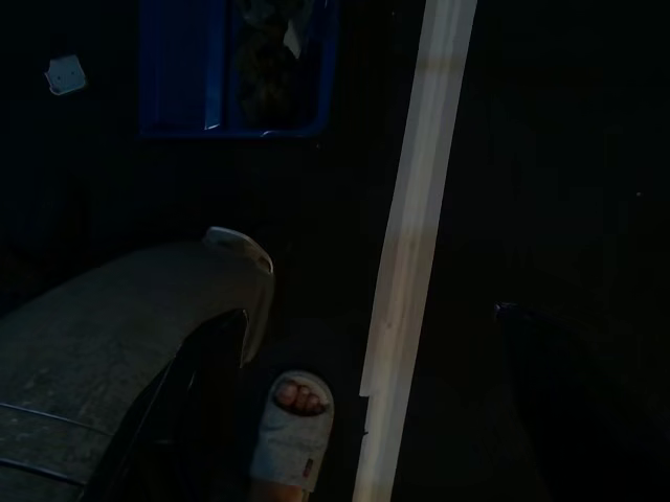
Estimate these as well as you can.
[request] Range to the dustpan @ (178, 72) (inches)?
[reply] 20.8 in
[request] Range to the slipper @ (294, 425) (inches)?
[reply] 22.9 in
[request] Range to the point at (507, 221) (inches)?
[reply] 23.2 in
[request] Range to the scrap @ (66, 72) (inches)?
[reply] 20.7 in
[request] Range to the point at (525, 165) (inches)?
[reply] 23.1 in
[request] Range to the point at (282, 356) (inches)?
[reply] 22.8 in
